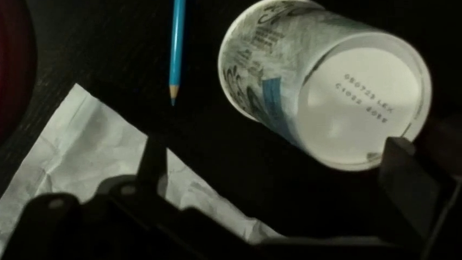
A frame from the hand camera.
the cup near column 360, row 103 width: 2.4 in
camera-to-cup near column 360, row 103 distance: 6.6 in
